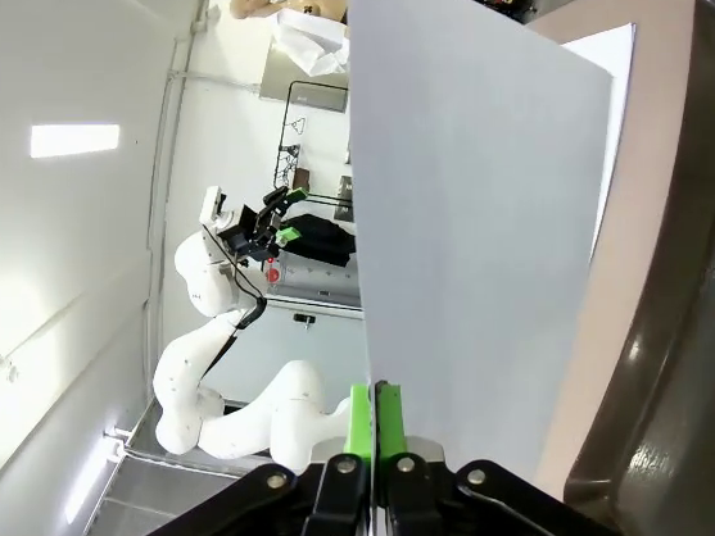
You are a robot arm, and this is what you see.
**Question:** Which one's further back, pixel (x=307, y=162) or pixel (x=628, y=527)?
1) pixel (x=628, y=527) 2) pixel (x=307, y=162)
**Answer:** 2)

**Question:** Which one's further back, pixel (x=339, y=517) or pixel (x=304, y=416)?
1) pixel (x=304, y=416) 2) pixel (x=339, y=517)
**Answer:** 1)

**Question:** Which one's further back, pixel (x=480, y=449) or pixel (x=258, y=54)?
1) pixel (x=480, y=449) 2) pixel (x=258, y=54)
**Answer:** 2)

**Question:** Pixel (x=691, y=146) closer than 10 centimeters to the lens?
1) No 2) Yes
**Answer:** 1)

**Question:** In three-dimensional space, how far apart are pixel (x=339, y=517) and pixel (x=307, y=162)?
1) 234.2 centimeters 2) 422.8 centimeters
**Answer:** 2)

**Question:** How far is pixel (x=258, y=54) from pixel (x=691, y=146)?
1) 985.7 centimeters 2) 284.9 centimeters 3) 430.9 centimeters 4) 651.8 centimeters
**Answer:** 3)

